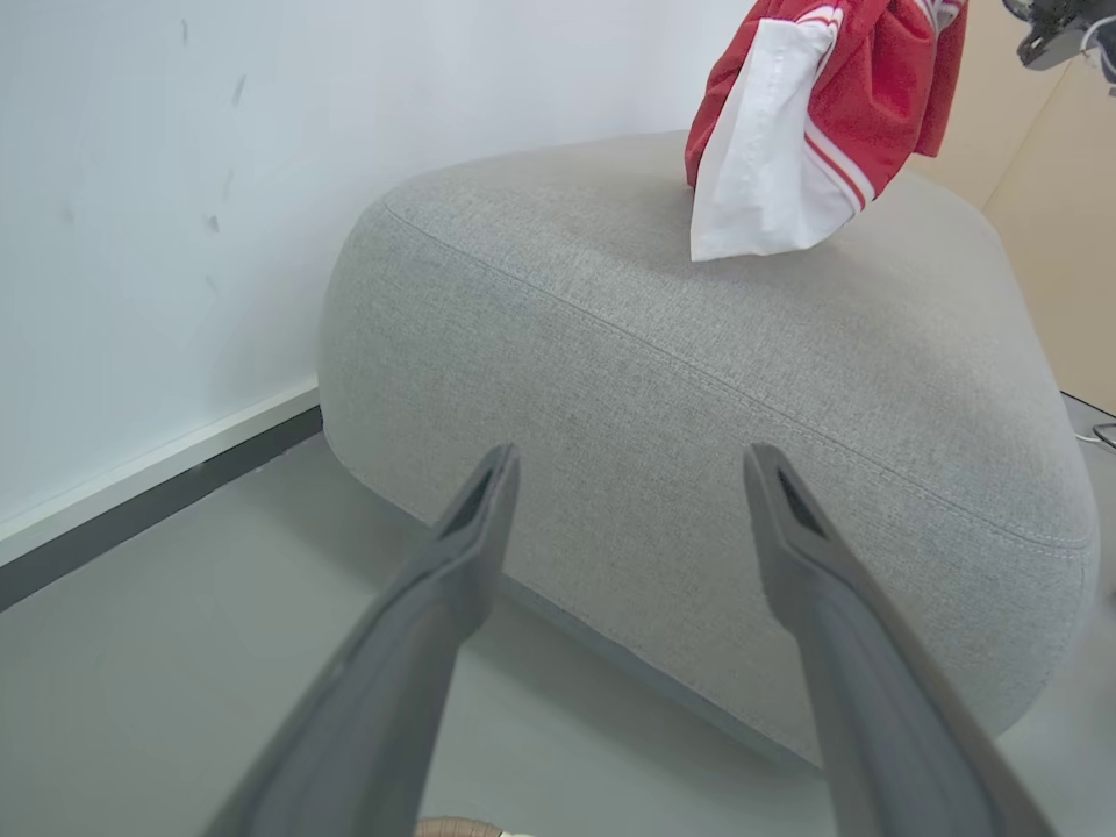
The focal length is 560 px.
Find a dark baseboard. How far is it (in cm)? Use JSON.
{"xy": [93, 523], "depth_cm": 42.1}
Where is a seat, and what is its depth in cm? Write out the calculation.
Location: (695, 384)
Endpoints: (401, 184), (1085, 618)
Apparent size = sqrt((1085 - 401)**2 + (618 - 184)**2) = 810 px
Physical size ~ 50.5 cm
Distance = focal length * physical size / apparent size = 560 * 50.5 / 810 = 34.9 cm
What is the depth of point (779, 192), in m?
0.330
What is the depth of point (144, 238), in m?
0.367
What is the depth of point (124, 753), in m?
0.357
